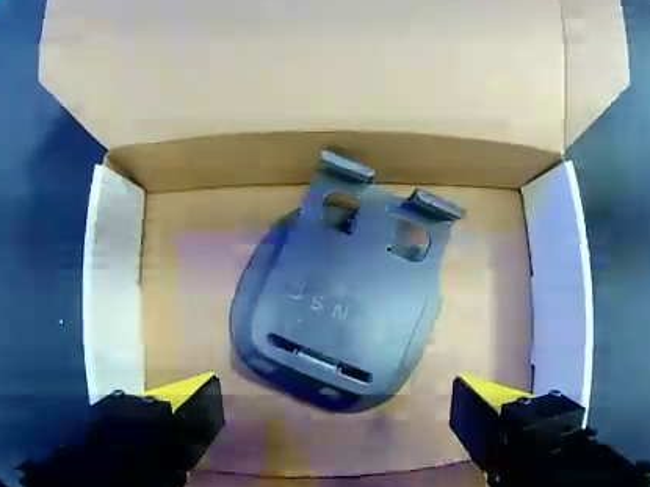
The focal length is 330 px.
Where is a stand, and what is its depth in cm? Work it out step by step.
Location: (337, 292)
Opposite edges: (295, 399), (384, 189)
Size in pixels = sqrt((384 - 295)^2 + (399 - 189)^2) = 228 px
Actual size ≈ 8.6 cm
Depth = focal length * actual size / size in pixels = 330 * 8.6 / 228 = 12.4 cm
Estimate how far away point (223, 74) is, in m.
0.09
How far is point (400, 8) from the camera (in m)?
0.09
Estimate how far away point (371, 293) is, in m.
0.11
